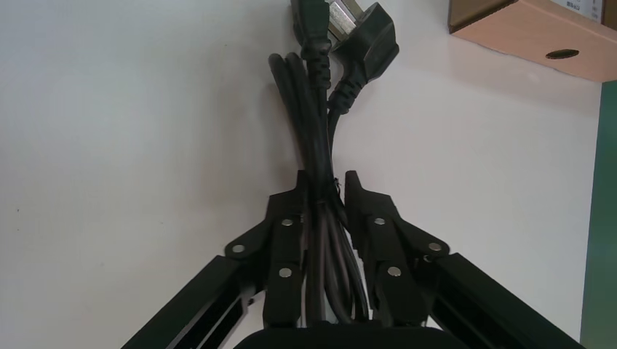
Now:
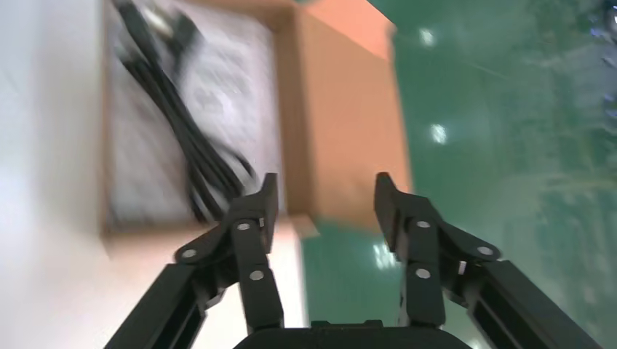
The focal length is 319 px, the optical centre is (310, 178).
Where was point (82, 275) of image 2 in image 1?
[430, 62]
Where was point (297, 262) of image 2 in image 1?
[591, 141]
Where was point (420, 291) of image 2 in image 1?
on the gripper
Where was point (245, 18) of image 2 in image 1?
out of view
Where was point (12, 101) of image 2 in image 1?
out of view
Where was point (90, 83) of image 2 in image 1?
out of view
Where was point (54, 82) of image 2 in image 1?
out of view
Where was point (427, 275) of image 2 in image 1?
on the gripper
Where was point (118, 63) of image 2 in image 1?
out of view
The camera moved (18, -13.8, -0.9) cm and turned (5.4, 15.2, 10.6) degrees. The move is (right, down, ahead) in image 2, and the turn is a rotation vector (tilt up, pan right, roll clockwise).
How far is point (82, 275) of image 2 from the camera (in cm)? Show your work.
Same point in image 1: (430, 62)
Lens distortion: small
Without the rotation = (430, 62) rotated by (-5.4, -15.2, -10.6) degrees = (320, 89)
Shift in x = 320 - 82 = 238 px
Pixels from centre = 320 - 310 = 10 px
Depth = (focal length * move right - pixels from centre * move ahead) / shift = (319 * 18 - 10 * (-0.9)) / 238 = (5742 - (-9)) / 238 = 5751 / 238 = 24.2 cm
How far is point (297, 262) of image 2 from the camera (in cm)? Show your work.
Same point in image 1: (591, 141)
Lens distortion: small
Without the rotation = (591, 141) rotated by (-5.4, -15.2, -10.6) degrees = (458, 139)
Shift in x = 458 - 297 = 161 px
Pixels from centre = 458 - 310 = 148 px
Depth = (focal length * move right - pixels from centre * move ahead) / shift = (319 * 18 - 148 * (-0.9)) / 161 = (5742 - (-133.2)) / 161 = 5875.2 / 161 = 36.5 cm
